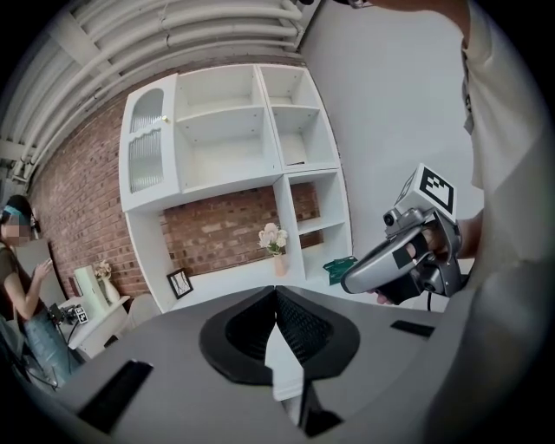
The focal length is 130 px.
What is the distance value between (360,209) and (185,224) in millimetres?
1176

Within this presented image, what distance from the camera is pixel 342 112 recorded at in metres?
0.705

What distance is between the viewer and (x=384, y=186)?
0.629 metres

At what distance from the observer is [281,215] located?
0.691m

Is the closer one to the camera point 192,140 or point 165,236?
point 192,140

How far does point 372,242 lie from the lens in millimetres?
798

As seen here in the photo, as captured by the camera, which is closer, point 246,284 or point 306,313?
point 306,313

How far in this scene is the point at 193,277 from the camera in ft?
2.191

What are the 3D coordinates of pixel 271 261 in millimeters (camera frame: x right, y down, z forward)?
(-24, 239, 763)

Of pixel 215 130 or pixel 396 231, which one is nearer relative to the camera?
pixel 396 231

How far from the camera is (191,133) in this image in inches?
19.75

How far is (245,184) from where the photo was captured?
56.3 centimetres

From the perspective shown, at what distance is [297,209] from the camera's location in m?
0.850

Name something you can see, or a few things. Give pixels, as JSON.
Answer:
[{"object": "arched-pane door", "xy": [146, 143]}]

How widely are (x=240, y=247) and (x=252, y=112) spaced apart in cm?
74.0

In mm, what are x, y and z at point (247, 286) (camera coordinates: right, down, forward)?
(-151, 348, 649)

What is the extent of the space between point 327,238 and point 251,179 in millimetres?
562
